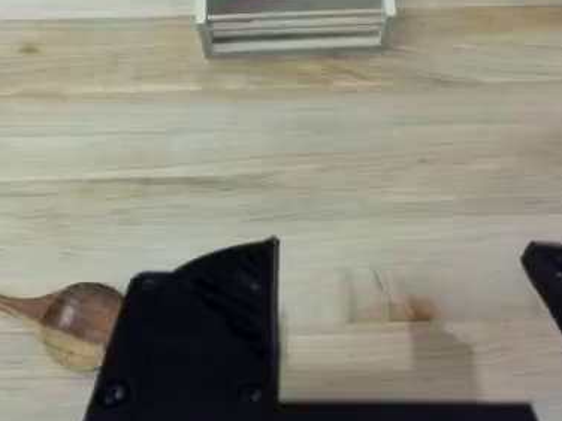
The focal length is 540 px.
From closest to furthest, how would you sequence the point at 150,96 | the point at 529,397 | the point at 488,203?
the point at 529,397
the point at 488,203
the point at 150,96

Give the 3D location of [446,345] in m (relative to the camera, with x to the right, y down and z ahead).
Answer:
(0.135, 0.110, 0.444)

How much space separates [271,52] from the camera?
543mm

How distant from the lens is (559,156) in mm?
501

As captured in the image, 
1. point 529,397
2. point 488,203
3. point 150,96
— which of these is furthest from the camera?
point 150,96

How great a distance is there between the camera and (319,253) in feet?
1.555

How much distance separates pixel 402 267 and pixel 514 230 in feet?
0.347

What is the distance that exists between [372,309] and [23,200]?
12.90 inches

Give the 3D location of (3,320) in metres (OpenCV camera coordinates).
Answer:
(-0.234, 0.093, 0.459)

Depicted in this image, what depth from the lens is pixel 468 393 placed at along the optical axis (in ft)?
1.414

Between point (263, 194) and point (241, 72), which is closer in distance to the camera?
point (263, 194)

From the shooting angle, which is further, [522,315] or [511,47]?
[511,47]

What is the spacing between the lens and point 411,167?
1.641 feet

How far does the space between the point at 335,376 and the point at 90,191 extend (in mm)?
272

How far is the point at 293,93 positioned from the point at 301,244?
0.154 metres

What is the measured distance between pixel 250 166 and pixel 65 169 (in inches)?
6.79

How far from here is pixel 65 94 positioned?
53.5cm

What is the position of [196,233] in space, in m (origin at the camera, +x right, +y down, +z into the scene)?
(-0.075, 0.021, 0.482)

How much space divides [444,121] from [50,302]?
388mm

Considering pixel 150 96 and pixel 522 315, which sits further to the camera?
pixel 150 96

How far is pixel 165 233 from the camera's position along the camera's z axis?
1.584ft

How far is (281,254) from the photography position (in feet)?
1.555

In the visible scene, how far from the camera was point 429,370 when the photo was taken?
0.438 meters
